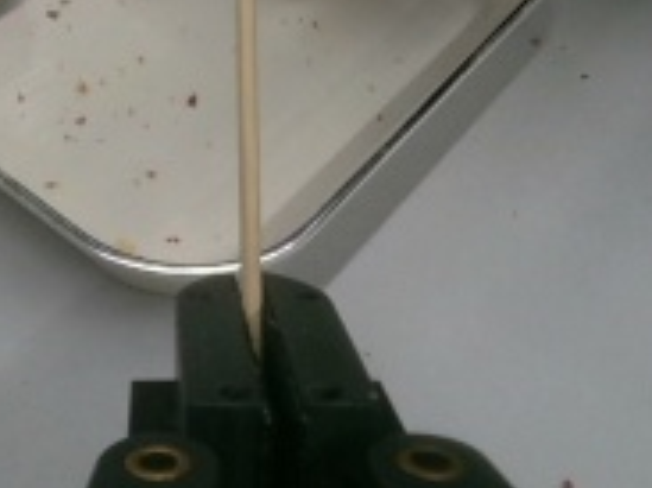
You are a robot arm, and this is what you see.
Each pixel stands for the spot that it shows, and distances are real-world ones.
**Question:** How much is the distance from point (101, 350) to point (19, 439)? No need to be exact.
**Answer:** 2 cm

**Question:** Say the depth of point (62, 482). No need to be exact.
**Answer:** 12 cm

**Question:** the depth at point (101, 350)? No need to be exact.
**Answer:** 14 cm

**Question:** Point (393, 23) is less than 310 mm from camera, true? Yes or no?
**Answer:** yes

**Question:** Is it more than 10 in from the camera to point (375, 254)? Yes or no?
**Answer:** no

